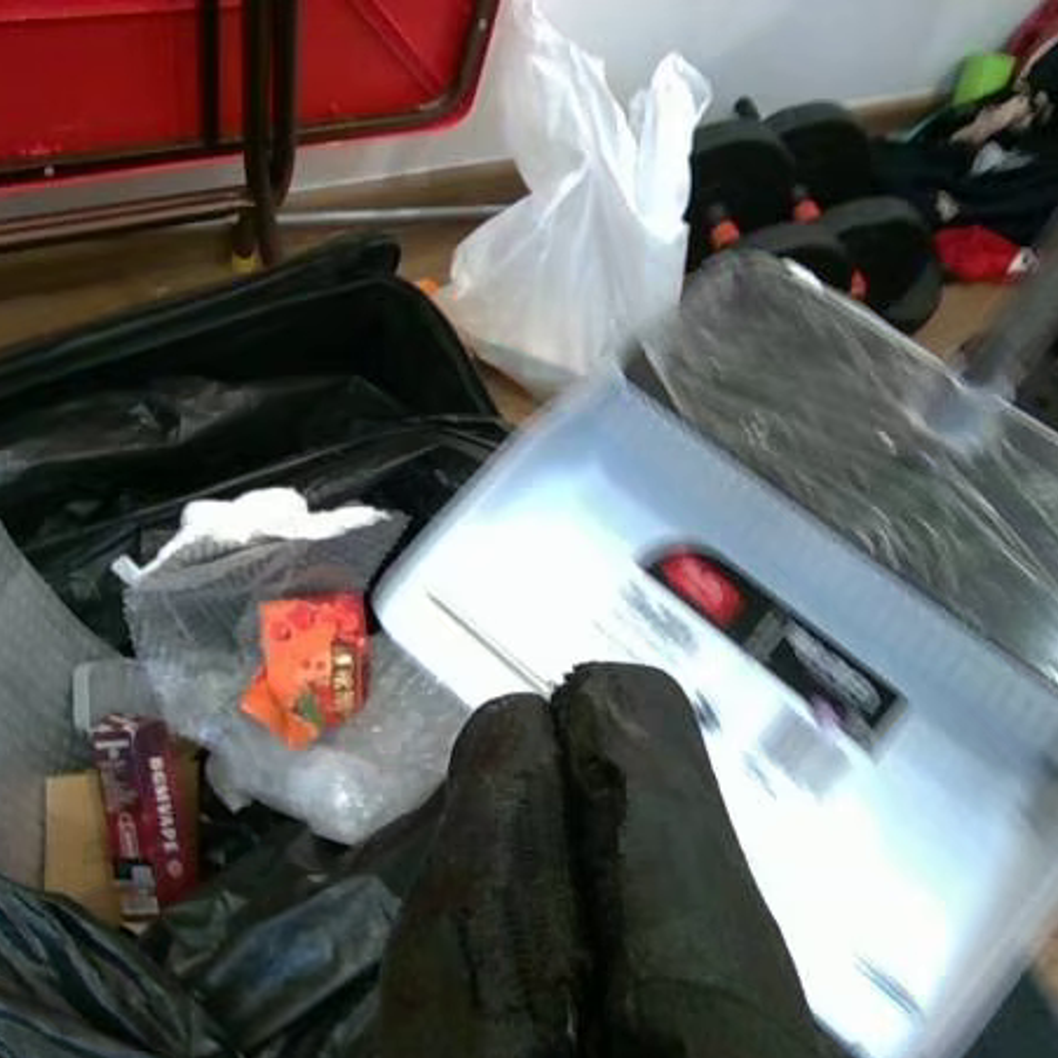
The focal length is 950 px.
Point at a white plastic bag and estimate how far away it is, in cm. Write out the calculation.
Position in the image: (554, 282)
Edge pixels: (536, 392), (608, 89)
Span in the image = √((608 − 536)² + (392 − 89)²) = 311 px
Real span ≈ 28.9 cm
Depth = focal length × real span ÷ span in the image = 950 × 28.9 ÷ 311 = 88.3 cm
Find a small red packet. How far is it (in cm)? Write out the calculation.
Position in the image: (310, 686)
Edge pixels: (303, 597), (303, 747)
Span in the image = 747 − 597 = 150 px
Real span ≈ 9.9 cm
Depth = focal length × real span ÷ span in the image = 950 × 9.9 ÷ 150 = 62.7 cm
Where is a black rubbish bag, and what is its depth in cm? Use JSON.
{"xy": [315, 376], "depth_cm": 64.8}
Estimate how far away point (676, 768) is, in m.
0.076
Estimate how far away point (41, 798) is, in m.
0.560
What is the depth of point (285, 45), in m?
0.682
